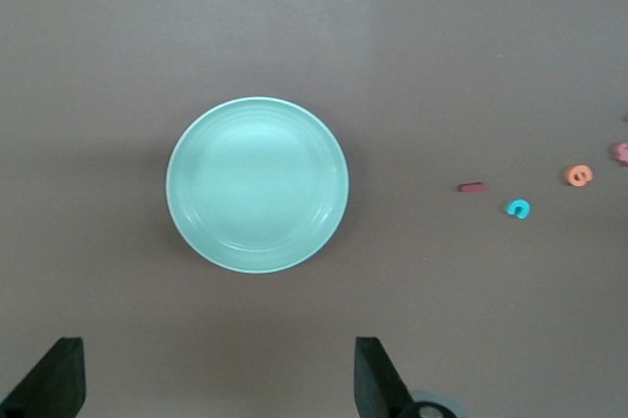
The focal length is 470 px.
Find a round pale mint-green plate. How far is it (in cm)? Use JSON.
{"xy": [258, 169], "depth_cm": 52.2}
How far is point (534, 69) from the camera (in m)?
0.51
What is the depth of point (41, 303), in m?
0.55
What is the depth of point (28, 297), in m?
0.55
